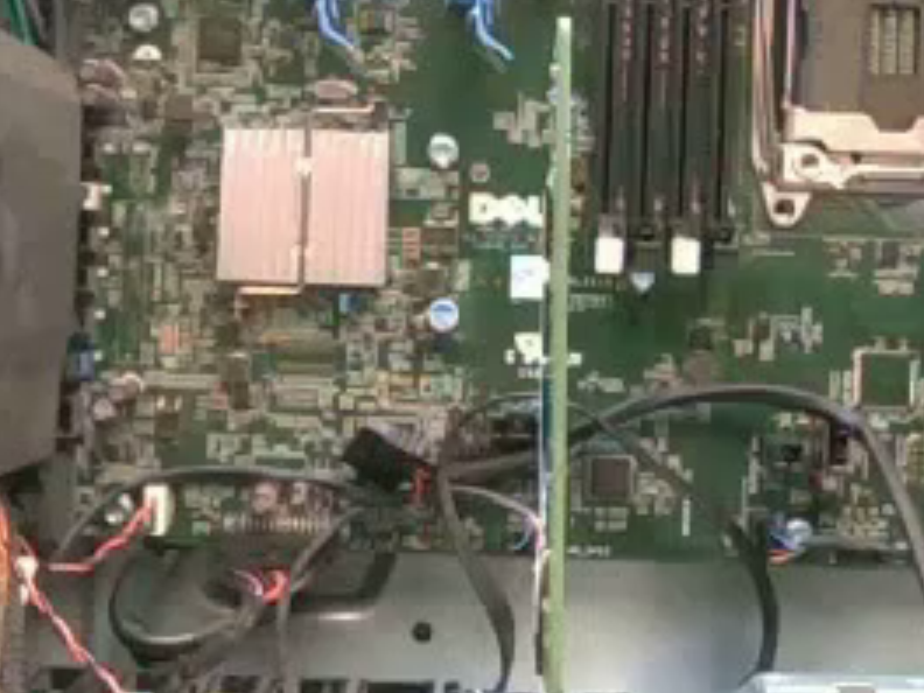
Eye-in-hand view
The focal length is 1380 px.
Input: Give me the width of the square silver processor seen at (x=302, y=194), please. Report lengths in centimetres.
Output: Roughly 4.5 cm.
